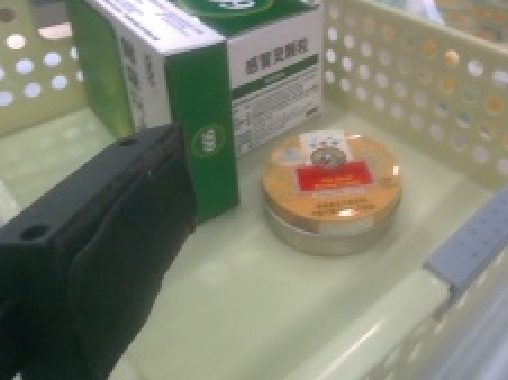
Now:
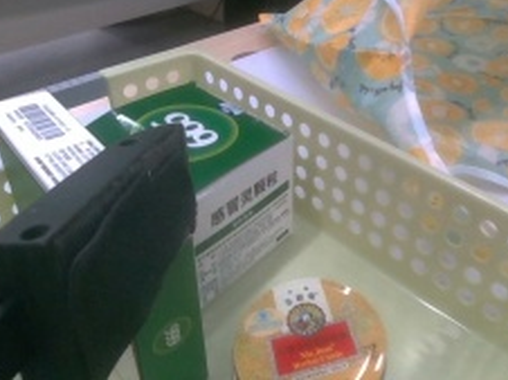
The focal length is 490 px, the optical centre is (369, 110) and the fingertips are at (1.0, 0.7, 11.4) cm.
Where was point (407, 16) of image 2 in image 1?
out of view
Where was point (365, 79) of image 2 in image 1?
out of view
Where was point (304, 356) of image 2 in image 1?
[325, 181]
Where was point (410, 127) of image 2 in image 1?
[424, 14]
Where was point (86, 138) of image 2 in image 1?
out of view
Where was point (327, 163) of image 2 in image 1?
[354, 41]
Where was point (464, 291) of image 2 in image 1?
[478, 149]
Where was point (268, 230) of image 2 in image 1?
[299, 100]
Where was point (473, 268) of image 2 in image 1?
[486, 123]
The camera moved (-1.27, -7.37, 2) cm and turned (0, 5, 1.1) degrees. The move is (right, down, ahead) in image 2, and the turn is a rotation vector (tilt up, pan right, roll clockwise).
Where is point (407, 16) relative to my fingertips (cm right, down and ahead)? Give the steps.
Match in image 1: out of view, so can't triangulate
Depth ≈ 35.7 cm
Right of the camera = (x − centre x) × depth / focal length = (407 − 369) × 35.7 / 490 = 2.8 cm
Down from the camera = (y − centre y) × depth / focal length = (16 − 110) × 35.7 / 490 = -6.8 cm
From the fingertips = (right, down, depth) − fingertips = (2.8, -6.8, 35.7) − (1.0, 0.7, 11.4) = (1.8, -7.5, 24.3) cm
Between the fingers? no
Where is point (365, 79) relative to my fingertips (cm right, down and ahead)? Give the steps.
Match in image 1: out of view, so can't triangulate
Depth ≈ 34.7 cm
Right of the camera = (x − centre x) × depth / focal length = (365 − 369) × 34.7 / 490 = -0.3 cm
Down from the camera = (y − centre y) × depth / focal length = (79 − 110) × 34.7 / 490 = -2.2 cm
From the fingertips = (right, down, depth) − fingertips = (-0.3, -2.2, 34.7) − (1.0, 0.7, 11.4) = (-1.3, -2.9, 23.3) cm
Between the fingers? no
